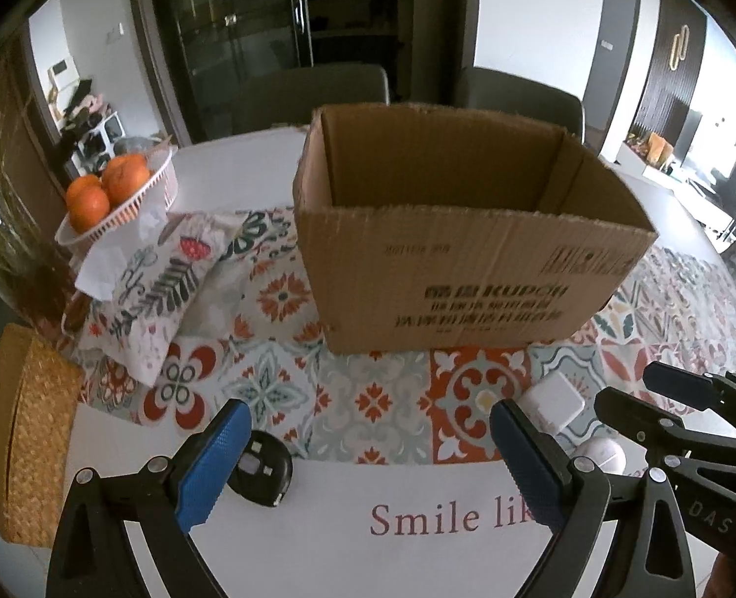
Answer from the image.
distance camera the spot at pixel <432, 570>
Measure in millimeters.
148
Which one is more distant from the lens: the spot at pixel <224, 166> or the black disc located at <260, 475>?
spot at pixel <224, 166>
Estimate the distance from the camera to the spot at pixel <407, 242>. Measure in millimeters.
144
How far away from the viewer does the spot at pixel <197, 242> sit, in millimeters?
279
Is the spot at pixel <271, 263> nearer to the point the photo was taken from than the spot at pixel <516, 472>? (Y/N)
N
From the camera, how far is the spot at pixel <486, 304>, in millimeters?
189
